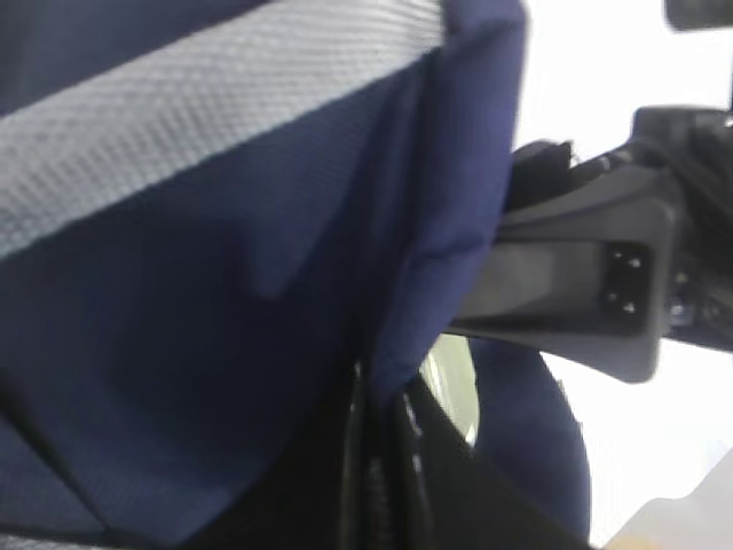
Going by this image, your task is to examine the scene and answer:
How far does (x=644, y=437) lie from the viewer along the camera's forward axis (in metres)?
0.438

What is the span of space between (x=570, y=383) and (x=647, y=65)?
30.0cm

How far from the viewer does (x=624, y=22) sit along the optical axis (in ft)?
1.603

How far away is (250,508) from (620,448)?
42.1cm

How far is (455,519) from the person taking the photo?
0.066 m

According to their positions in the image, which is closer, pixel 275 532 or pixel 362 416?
pixel 275 532

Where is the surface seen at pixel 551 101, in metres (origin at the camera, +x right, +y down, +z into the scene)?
(0.138, -0.115, 0.422)

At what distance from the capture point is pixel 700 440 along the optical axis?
1.575ft

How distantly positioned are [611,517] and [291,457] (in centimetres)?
40.5

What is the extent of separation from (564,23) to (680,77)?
177 millimetres

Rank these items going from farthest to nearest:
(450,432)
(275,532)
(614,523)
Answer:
(614,523), (450,432), (275,532)

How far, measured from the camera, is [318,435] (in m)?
0.087

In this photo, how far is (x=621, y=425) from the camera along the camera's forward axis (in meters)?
0.425

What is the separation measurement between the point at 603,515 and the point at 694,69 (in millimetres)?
425

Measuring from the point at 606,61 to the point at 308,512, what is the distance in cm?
48.7

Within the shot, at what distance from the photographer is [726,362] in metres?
0.519

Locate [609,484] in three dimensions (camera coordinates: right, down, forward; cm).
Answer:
(17.5, 16.4, 41.0)

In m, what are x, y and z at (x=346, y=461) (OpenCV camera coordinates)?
(-0.003, 0.029, 0.080)

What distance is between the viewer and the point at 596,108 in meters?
0.452

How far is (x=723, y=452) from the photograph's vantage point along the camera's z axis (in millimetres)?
498

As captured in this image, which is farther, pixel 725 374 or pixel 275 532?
pixel 725 374

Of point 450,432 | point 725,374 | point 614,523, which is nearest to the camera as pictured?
point 450,432
